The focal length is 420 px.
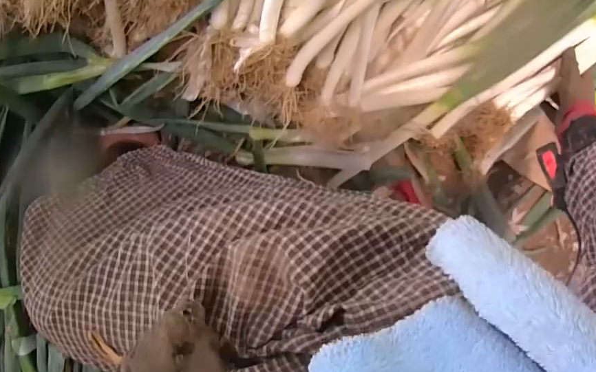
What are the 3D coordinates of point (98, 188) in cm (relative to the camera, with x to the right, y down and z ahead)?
(-24.5, -0.3, 47.6)

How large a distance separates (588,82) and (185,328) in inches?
22.63

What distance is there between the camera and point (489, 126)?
0.535 m

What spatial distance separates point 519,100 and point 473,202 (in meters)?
0.261

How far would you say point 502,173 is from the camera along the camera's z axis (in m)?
0.704

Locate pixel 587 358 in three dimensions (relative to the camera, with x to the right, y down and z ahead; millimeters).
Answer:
(79, 47, 89)

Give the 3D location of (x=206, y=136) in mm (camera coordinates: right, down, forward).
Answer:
(-159, -87, 720)

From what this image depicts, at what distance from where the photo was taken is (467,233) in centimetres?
15.1

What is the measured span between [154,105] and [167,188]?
0.759ft

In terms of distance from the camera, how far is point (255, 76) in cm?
44.6

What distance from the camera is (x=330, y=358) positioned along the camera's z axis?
161 millimetres

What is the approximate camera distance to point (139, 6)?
421mm

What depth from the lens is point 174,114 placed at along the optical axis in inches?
26.30

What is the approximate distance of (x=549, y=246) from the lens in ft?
2.547

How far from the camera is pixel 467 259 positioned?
146 mm
